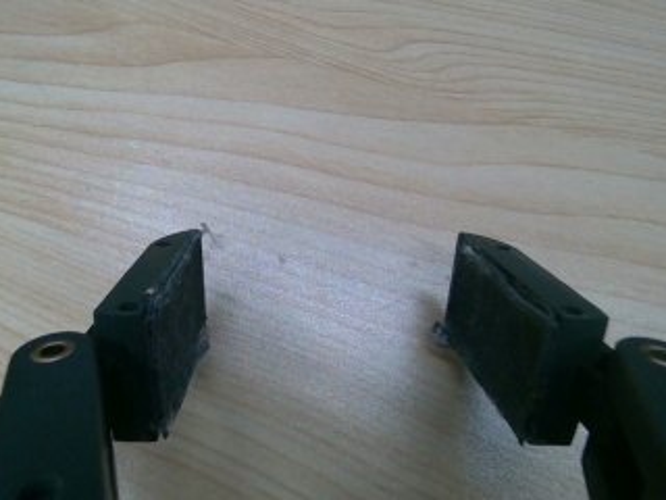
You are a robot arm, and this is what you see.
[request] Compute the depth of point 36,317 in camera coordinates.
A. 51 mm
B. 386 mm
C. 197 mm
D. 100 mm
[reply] D
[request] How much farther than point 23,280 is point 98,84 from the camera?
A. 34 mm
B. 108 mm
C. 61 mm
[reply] A
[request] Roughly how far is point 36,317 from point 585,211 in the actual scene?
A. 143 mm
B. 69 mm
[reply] A
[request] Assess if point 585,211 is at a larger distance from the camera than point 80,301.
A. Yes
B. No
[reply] A
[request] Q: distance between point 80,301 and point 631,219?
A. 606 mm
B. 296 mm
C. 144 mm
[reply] C
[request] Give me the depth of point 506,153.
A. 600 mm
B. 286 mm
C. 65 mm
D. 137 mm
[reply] D
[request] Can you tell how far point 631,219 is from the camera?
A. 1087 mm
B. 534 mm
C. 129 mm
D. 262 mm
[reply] C
